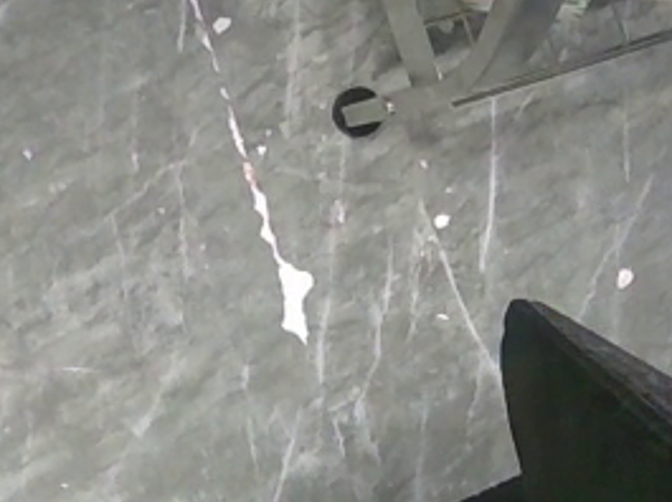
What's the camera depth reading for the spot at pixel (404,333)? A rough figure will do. Looks like 49 cm.
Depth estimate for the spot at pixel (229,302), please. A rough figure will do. That's 46 cm.
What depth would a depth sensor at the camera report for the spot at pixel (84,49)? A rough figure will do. About 43 cm.
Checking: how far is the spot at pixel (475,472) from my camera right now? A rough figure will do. I'd say 50 cm.
